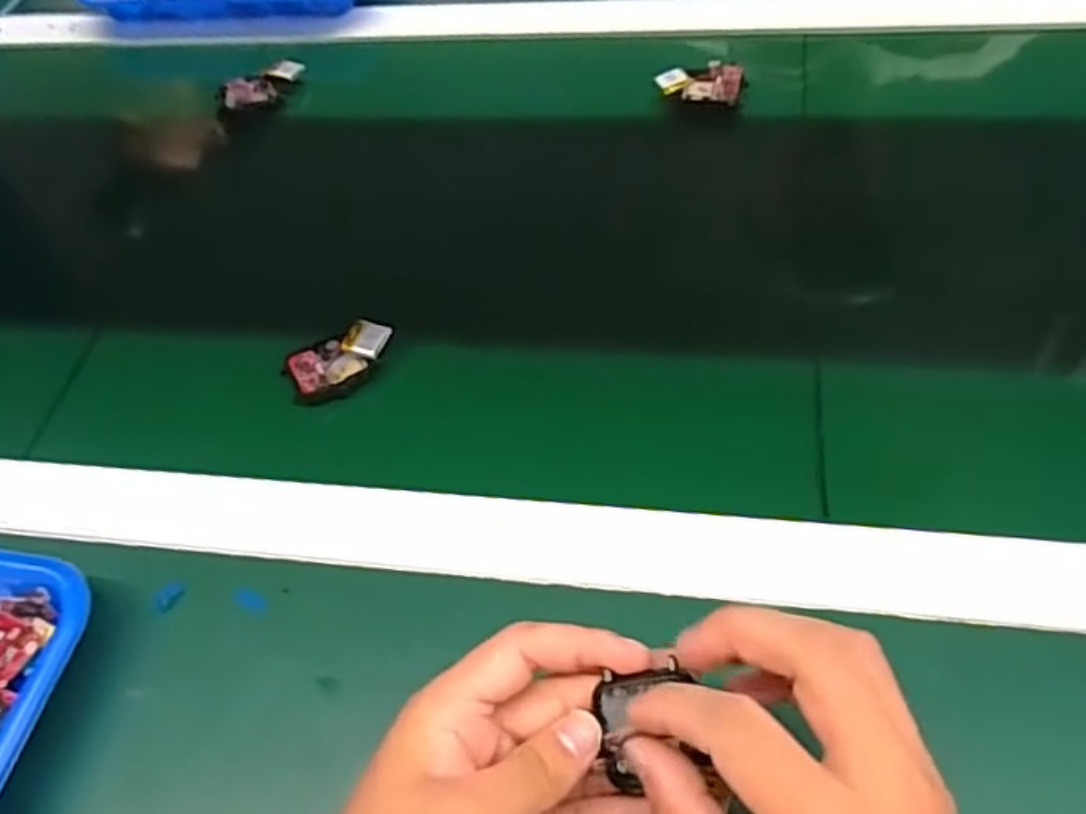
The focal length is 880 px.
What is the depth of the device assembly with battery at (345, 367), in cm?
47.7
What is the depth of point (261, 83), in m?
0.631
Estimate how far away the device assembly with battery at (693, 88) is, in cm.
58.0
